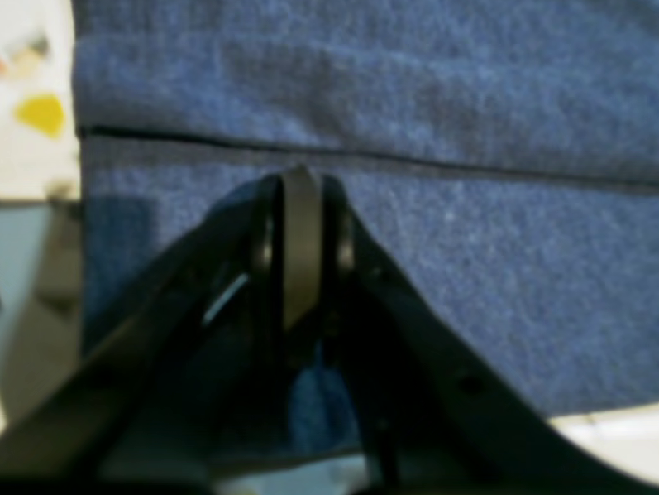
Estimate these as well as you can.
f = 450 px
How much distance separates the camera from pixel (492, 431)? No need to be exact. Answer in a sentence.
The depth at pixel (492, 431) is 0.06 m.
Is pixel (391, 274) more distant from the camera than 0.19 m? Answer yes or no.
no
Say whether pixel (457, 358) is located less than 0.03 m from the camera that shot this. Answer yes or no.
no
Say the depth of pixel (191, 276). No need to be exact. Answer in a sentence.
Along the camera's viewing axis, pixel (191, 276) is 0.08 m out.
